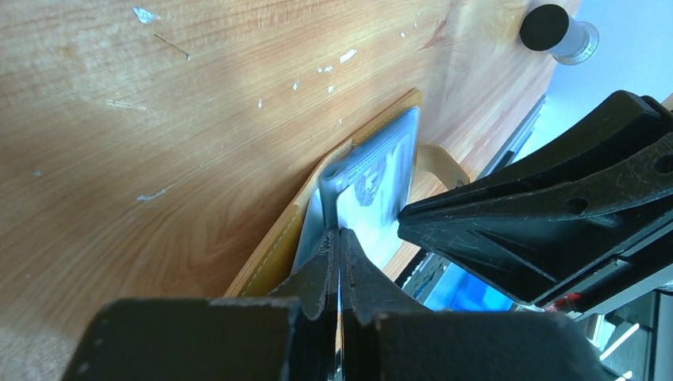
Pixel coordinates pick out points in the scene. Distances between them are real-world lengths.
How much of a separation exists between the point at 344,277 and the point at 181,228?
47 mm

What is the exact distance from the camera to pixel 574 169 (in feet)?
0.531

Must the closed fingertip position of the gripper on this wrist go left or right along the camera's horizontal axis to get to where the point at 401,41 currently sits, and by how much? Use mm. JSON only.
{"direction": "right", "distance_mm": 26}

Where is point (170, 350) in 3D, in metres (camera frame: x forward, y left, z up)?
(0.030, 0.015, -0.014)

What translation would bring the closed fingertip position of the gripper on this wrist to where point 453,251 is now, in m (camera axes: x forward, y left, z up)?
(0.036, -0.061, -0.013)

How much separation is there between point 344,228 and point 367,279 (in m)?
0.051

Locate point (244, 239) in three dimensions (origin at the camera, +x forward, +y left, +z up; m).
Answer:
(0.117, 0.034, -0.015)

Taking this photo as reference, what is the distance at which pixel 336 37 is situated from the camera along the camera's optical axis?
0.370 ft

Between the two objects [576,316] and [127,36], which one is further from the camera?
[576,316]

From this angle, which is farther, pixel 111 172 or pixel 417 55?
pixel 417 55

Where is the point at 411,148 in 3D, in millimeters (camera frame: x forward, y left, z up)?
(179, -36, 24)

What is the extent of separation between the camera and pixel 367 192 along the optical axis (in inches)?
5.95

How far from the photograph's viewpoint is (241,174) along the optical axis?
0.104m

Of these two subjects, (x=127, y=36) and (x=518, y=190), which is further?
(x=518, y=190)

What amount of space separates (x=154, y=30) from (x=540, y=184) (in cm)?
17.1

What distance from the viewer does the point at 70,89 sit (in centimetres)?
6.2

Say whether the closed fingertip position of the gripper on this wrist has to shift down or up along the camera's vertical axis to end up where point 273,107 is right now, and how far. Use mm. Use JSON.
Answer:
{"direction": "up", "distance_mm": 43}

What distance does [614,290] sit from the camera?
0.521 ft

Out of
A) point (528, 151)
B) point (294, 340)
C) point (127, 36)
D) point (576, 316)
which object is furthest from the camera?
point (528, 151)

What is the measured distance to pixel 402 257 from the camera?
0.955 ft

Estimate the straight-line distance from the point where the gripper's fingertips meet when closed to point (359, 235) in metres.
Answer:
0.014

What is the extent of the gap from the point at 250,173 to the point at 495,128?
0.354 meters

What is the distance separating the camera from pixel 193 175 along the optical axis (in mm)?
90

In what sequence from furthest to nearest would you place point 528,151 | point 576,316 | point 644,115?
point 528,151 > point 576,316 > point 644,115

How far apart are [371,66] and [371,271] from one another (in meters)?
0.083

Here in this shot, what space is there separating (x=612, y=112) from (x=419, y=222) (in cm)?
10.1

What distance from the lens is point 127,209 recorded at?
80 millimetres
